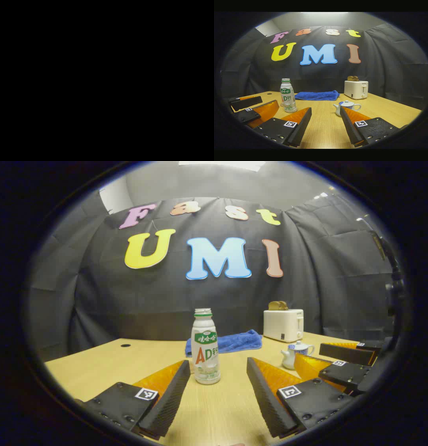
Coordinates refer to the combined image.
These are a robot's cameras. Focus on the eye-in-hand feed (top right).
From the viewpoint of this photo, pixel (295, 50) is 70.3 cm away.
As the crow flies, the toaster at (356, 89) to the tabletop at (378, 105) is 21.0 cm.
Behind the teapot at (347, 105), at a greater camera distance, sits the tabletop at (378, 105), by 5.0 cm.
The range from the camera to the blue towel at (317, 95) is 52.7 cm.
Along the camera's viewing axis, the toaster at (356, 89) is 45.6 cm out.
The direct distance between pixel (355, 69) and the blue towel at (317, 95) works out to 49.6 cm.
Taking depth into account, the teapot at (347, 105) and pixel (284, 65) are 72.5 cm apart.
Pixel (313, 61) and pixel (295, 50) sit about 26.4 cm from each other.
